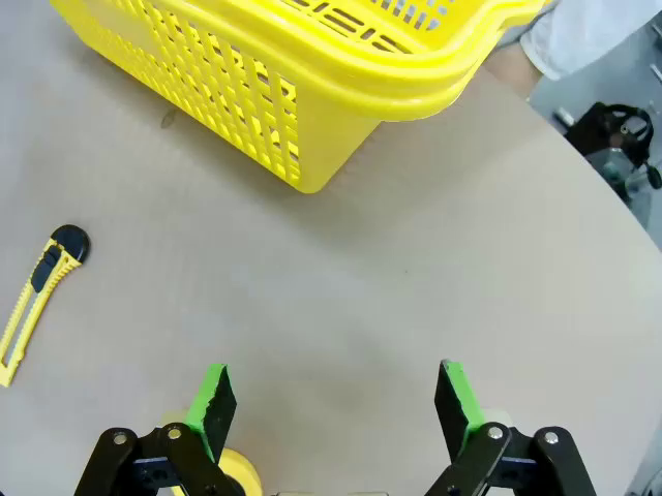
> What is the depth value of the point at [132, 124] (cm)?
Around 25.9 centimeters
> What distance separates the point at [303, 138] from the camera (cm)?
Around 16.2 centimeters
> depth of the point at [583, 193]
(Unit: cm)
Around 30.8 centimeters
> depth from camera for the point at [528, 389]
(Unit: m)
Around 0.264 meters
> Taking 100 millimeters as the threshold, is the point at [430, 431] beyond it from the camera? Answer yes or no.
Yes
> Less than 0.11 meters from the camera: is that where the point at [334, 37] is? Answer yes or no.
Yes
